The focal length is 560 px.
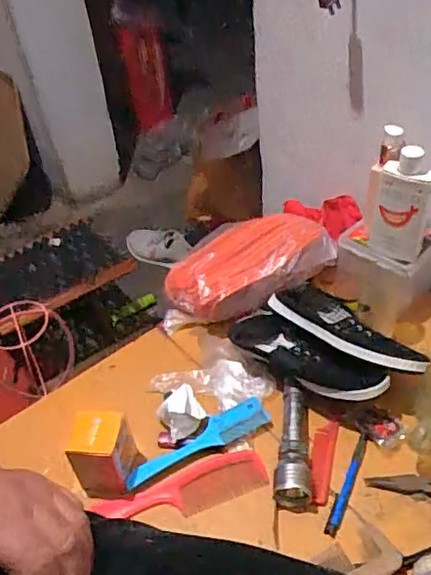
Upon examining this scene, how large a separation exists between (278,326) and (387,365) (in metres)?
0.18

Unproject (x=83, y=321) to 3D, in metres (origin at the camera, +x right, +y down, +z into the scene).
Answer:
(-0.352, 0.092, 1.514)

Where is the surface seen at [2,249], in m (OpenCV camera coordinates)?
(-0.534, -0.092, 1.437)

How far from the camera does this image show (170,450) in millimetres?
669

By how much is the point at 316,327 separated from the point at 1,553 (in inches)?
18.74

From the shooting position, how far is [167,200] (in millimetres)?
1824

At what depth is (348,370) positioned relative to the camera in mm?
669

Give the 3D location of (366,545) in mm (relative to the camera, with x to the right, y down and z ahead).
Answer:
(155, 265, 561)

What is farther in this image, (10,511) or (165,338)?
(165,338)

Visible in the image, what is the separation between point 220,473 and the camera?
643 millimetres

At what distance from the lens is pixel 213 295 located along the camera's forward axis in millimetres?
775

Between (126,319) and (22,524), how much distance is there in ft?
4.01

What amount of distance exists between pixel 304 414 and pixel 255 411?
61 mm

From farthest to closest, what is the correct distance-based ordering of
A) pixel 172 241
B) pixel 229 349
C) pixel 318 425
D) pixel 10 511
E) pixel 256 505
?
pixel 172 241 → pixel 229 349 → pixel 318 425 → pixel 256 505 → pixel 10 511

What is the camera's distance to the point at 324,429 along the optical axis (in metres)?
0.68

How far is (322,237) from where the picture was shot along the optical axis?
79.7 cm

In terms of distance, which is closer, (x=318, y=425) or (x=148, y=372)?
(x=318, y=425)

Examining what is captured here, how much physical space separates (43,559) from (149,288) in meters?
1.31

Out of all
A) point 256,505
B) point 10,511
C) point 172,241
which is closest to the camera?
point 10,511

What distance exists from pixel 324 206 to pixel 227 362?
1.014 ft

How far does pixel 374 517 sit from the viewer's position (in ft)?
1.94

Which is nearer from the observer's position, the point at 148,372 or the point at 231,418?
the point at 231,418

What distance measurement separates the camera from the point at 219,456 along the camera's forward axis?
25.78 inches
